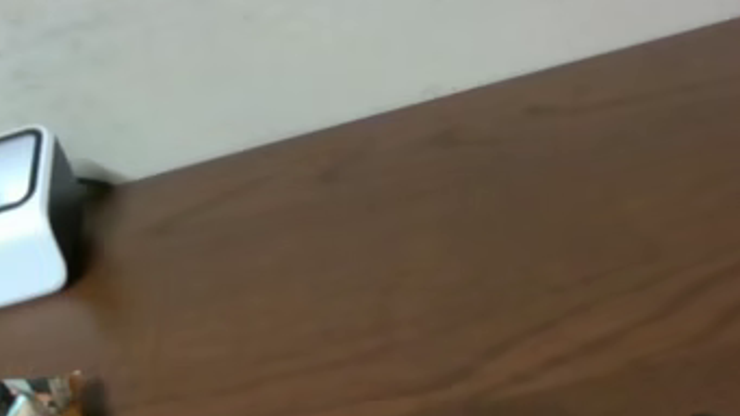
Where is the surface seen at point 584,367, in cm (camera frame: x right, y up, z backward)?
(9.4, -7.1, -31.8)

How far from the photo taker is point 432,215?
0.45 meters

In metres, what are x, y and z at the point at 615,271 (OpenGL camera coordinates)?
(0.123, -0.033, -0.369)

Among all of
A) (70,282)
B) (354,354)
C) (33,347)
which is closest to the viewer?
(354,354)

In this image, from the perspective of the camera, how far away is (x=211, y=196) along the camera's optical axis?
54.9cm

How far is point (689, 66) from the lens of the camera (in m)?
0.56

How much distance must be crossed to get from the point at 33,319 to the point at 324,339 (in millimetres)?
217

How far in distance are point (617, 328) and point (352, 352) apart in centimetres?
12.6

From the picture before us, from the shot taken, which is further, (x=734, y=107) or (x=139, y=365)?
(x=734, y=107)

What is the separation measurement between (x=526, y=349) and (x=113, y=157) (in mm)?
412

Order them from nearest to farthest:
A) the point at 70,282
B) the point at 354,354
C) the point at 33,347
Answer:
the point at 354,354
the point at 33,347
the point at 70,282

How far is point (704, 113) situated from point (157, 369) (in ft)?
1.27

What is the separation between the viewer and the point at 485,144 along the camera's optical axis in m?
0.52

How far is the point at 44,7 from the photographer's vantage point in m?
0.54

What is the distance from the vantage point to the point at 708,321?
327mm

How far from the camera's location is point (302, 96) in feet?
1.96

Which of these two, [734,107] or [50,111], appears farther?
[50,111]

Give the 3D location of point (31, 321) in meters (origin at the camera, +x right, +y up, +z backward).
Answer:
(-0.227, -0.076, -0.449)

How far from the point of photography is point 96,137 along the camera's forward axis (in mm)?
589

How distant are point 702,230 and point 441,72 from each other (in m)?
0.28

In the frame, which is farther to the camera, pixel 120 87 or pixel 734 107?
pixel 120 87

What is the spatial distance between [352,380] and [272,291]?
0.325 feet

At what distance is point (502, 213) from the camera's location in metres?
0.44
